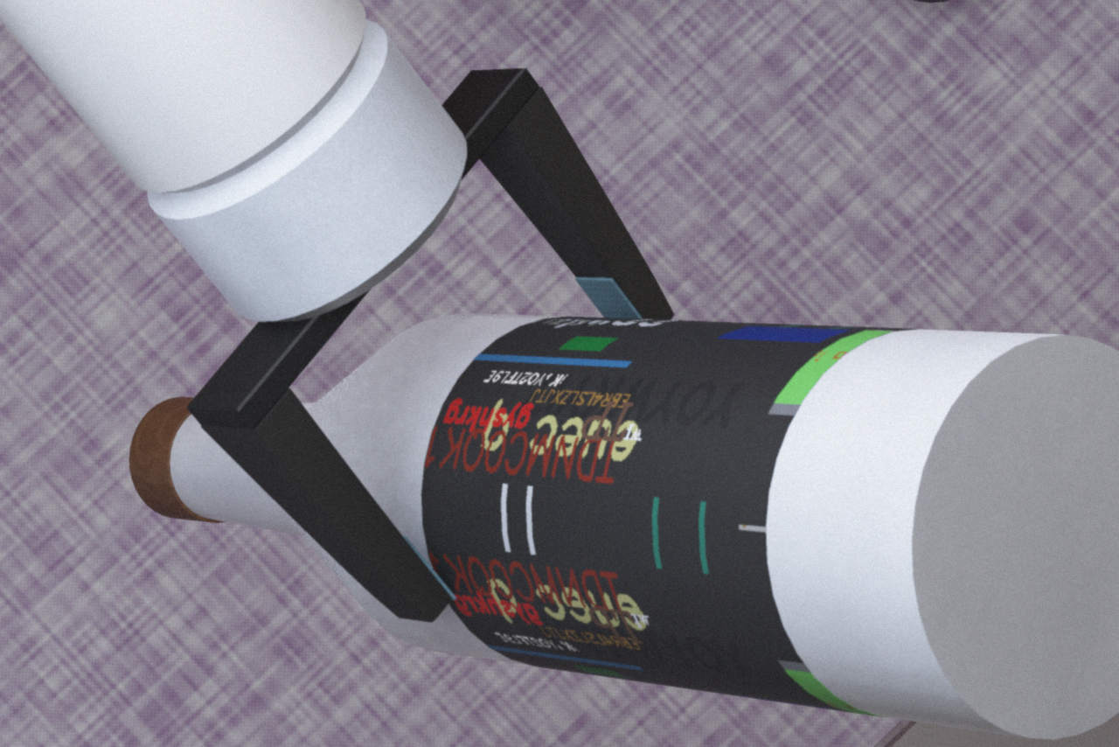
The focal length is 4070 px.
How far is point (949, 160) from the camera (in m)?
1.20
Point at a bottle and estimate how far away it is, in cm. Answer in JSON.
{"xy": [734, 506], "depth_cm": 77.8}
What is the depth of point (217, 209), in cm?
80.9
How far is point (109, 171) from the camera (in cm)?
120.3
